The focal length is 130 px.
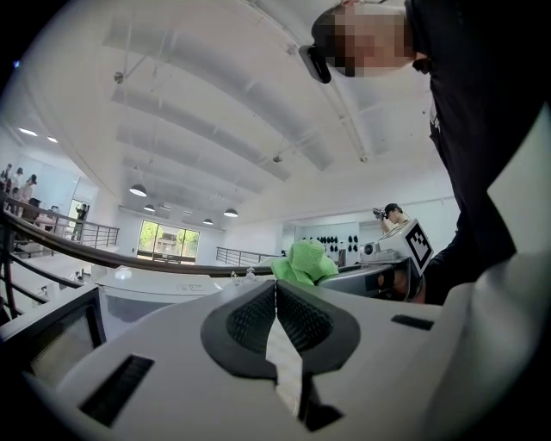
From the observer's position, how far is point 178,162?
10.074ft

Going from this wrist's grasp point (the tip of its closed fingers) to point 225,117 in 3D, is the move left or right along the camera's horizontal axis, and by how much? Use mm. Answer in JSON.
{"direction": "left", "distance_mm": 1030}

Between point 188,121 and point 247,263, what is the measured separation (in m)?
4.96

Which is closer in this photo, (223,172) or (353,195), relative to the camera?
(353,195)

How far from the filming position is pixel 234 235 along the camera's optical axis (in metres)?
5.67

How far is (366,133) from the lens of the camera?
1910 millimetres

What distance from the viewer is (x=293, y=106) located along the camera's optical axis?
185.8 centimetres

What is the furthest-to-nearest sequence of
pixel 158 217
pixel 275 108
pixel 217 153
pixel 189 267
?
pixel 158 217 > pixel 217 153 > pixel 275 108 > pixel 189 267

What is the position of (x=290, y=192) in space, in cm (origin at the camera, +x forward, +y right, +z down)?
(403.2, 50.8, -81.9)

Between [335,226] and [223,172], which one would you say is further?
[335,226]

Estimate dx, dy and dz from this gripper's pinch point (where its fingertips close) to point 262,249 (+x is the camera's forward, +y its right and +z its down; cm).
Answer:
(461.5, -46.0, 109.0)

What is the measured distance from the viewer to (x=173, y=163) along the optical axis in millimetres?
3178

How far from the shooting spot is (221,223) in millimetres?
5921

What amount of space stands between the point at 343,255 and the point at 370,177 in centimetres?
190.2

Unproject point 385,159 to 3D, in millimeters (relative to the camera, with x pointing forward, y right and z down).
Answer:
(2301, 2538, -1347)

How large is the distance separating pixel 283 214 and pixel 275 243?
1.10 metres

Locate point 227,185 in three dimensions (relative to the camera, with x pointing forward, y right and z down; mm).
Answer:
(4429, -1663, -1174)

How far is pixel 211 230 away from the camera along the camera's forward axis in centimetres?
570.9

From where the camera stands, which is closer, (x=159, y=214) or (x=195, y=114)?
(x=195, y=114)

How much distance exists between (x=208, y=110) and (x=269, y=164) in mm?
2047

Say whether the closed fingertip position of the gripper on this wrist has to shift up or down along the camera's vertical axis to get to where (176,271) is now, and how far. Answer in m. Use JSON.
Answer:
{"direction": "down", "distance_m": 0.228}

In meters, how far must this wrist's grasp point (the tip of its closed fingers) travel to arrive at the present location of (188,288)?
0.45

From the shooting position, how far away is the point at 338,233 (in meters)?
4.44

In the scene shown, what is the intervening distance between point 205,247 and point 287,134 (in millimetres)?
5542

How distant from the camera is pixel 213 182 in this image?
165.65 inches

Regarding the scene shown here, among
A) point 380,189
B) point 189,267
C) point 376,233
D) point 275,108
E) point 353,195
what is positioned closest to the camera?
point 189,267

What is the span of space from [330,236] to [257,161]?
3616 mm
